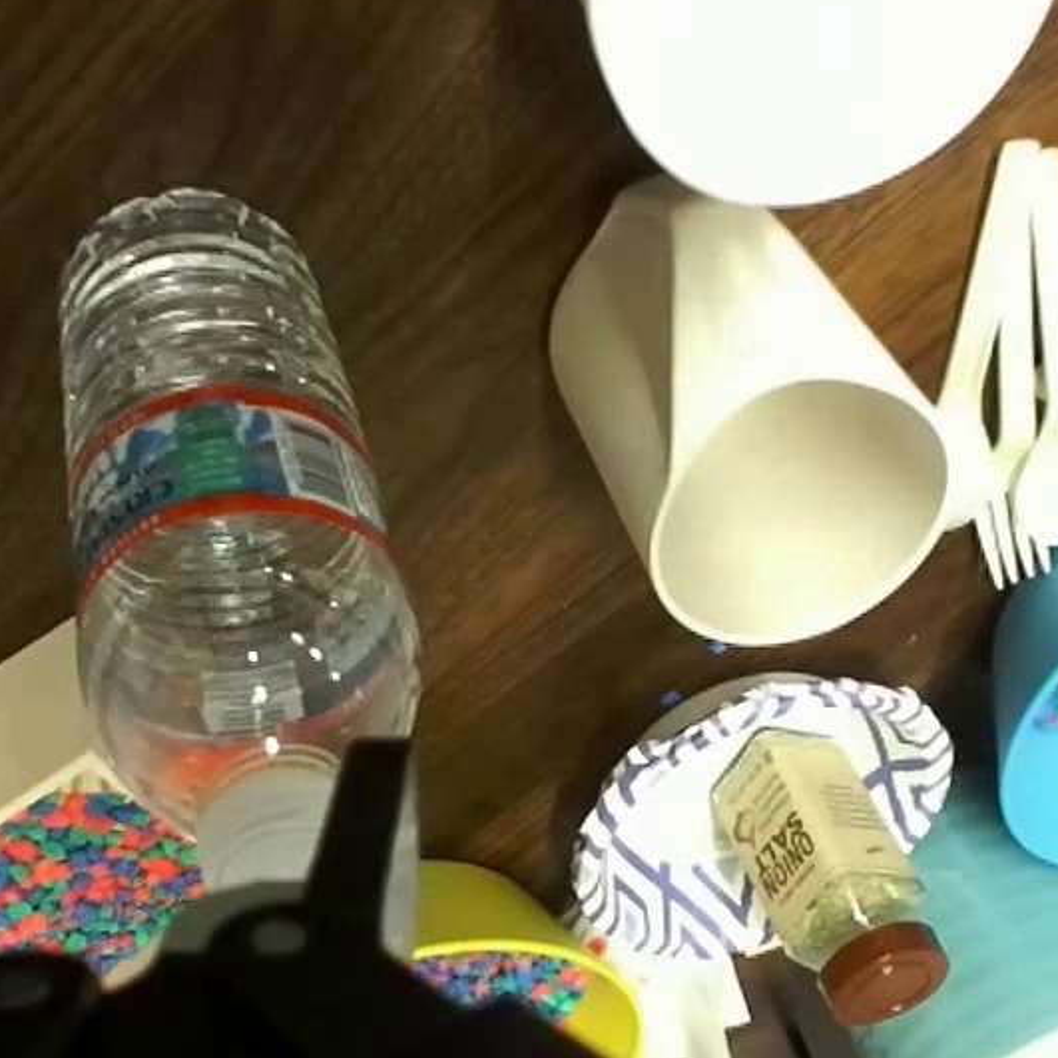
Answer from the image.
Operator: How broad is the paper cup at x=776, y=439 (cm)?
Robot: ~7.3 centimeters
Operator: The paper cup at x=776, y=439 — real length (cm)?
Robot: ~12.7 centimeters
